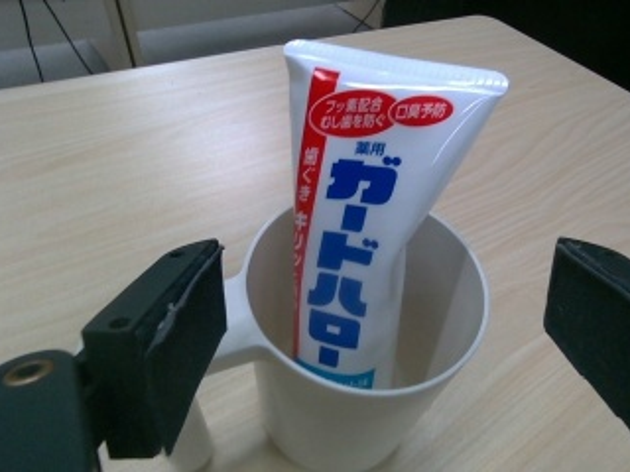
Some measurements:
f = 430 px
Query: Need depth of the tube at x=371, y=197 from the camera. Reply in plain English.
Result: In camera coordinates, the tube at x=371, y=197 has a depth of 11.4 cm.
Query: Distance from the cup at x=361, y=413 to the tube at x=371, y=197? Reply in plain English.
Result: From the tube at x=371, y=197 to the cup at x=361, y=413 it is 5.9 cm.
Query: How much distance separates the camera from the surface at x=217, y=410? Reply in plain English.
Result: The camera sees the surface at x=217, y=410 at a depth of 19.6 cm.
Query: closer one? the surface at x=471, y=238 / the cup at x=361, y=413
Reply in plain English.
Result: Looking at the surface at x=471, y=238 and the cup at x=361, y=413, the camera sits closer to the cup at x=361, y=413.
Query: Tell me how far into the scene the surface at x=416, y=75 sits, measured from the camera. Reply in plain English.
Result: Measured from the camera, the surface at x=416, y=75 is 10.7 cm away.
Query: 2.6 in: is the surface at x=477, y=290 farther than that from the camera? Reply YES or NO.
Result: YES.
